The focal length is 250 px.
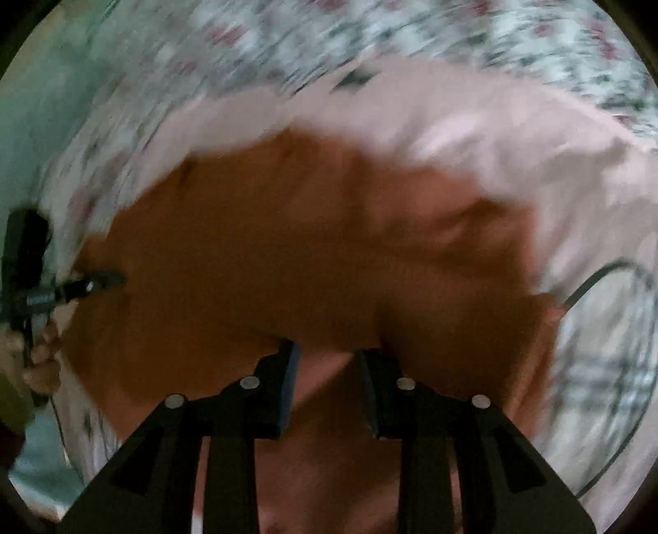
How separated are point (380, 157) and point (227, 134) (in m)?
0.19

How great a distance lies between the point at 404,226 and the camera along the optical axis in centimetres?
13.3

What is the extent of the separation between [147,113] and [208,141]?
276 mm

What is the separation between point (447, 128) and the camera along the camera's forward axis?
152 millimetres

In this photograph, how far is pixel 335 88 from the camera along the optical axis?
7.76 inches

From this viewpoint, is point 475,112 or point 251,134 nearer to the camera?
point 475,112

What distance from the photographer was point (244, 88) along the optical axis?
0.894 ft

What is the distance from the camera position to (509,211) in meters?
0.12

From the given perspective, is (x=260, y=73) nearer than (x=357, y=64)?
No

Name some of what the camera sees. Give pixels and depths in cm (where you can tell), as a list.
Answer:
- dark cable [587, 284]
- pink cloth [494, 136]: 13.9 cm

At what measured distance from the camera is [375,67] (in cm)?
18.7

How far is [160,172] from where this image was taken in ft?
0.91

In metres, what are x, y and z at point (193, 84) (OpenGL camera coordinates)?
(-0.211, 0.299, -0.276)

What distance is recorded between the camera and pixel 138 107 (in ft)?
1.07

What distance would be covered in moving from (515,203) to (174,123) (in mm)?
474

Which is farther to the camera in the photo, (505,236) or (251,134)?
(251,134)

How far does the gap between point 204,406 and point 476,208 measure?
16.5 cm

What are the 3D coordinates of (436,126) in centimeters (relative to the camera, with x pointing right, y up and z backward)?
(8.3, 11.0, -15.4)
